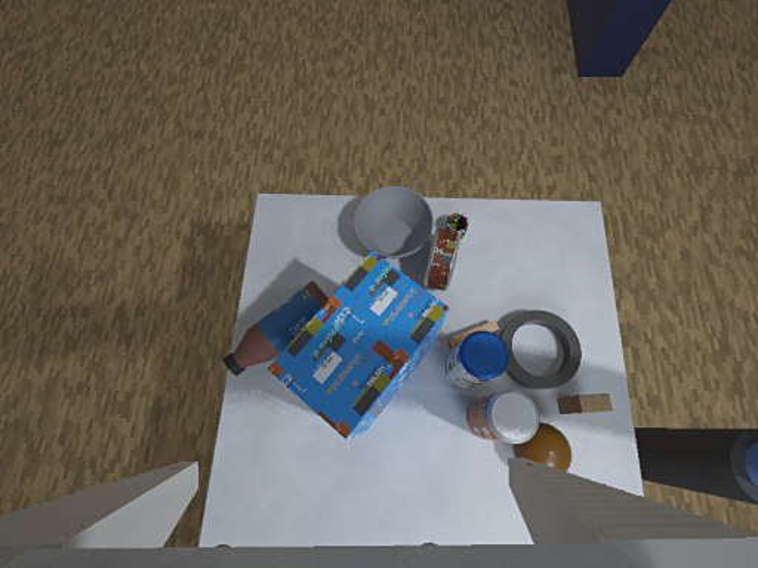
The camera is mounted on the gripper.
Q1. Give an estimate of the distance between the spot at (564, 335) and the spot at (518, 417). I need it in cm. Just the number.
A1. 18.6

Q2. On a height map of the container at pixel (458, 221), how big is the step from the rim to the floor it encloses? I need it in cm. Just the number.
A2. 2.7

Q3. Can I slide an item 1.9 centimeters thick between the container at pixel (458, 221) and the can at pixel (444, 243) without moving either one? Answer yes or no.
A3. No.

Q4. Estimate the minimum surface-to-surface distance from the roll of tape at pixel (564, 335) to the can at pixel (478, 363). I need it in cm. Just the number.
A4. 2.4

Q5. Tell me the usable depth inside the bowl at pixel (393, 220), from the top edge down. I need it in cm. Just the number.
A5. 5.3

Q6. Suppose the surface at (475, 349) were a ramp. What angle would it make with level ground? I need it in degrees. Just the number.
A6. 0

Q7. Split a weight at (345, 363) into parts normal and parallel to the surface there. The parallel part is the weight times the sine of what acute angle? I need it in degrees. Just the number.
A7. 0

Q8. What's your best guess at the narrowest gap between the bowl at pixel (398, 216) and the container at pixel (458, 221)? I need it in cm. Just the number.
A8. 3.0

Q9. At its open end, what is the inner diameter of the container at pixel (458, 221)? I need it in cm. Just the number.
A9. 2.7

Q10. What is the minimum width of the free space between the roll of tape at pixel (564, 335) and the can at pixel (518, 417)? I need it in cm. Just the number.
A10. 3.7

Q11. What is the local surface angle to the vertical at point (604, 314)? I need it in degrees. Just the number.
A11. 90

